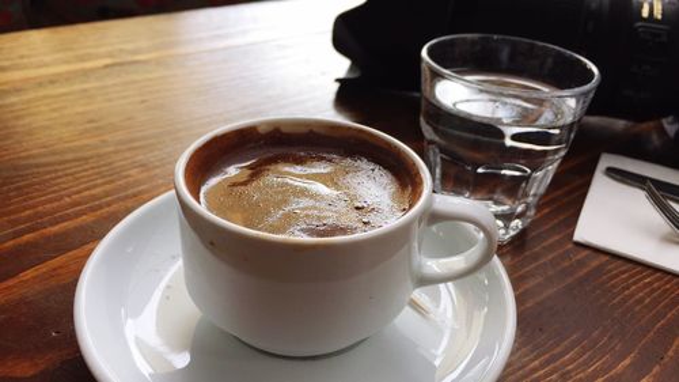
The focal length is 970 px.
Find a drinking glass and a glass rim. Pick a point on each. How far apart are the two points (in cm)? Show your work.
Drinking glass: at (501, 118), depth ≈ 42.1 cm
Glass rim: at (508, 89), depth ≈ 40.7 cm
Gap in the image plane ≈ 1.1 cm
Depth gap = 42.1 - 40.7 = 1.4 cm
Total distance = √(gap in the image plane² + depth gap²) = √(1.1² + 1.4²) = 1.8 cm
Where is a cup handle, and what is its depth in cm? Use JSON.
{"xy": [462, 258], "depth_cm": 34.1}
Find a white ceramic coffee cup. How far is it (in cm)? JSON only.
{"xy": [317, 268], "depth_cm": 29.6}
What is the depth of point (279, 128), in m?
0.363
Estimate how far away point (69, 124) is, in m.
0.470
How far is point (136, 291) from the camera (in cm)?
34.0
